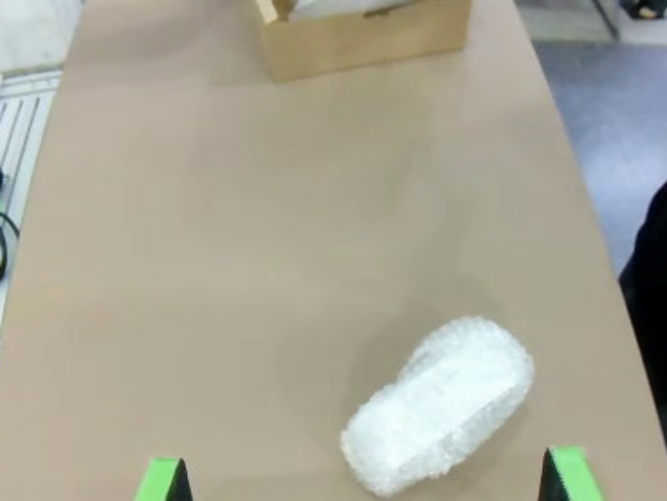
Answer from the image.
Between pixel (251, 294) and pixel (343, 141), which is at greater depth?
pixel (343, 141)

I wonder if pixel (109, 494) is further away from the camera than pixel (105, 256).
no

Quick one: depth of pixel (161, 346)? Measure in cm.
56.7

Distance from camera to pixel (640, 146): does it exceed 340 cm?
no

What's the distance to pixel (469, 217) from the camera position? Measure in cm.
63.8

How much distance lies between pixel (161, 346) and pixel (343, 141), point to point? Measure in cm.
28.9

Any idea how far pixel (109, 494) is from pixel (105, 256)? Measure in cm.
23.6

